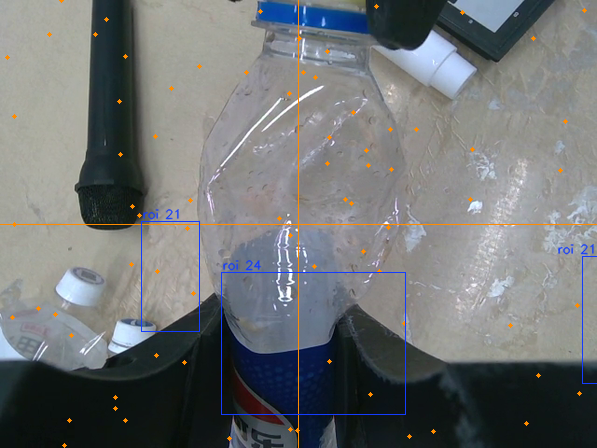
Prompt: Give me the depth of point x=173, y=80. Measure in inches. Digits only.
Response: 12.7

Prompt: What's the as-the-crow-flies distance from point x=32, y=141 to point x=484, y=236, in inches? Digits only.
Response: 16.3

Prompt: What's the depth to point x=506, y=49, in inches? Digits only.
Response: 9.7

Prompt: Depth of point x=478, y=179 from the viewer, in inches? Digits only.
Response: 10.4

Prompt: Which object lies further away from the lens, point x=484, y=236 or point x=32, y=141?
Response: point x=32, y=141

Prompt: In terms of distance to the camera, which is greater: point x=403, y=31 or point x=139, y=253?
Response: point x=139, y=253

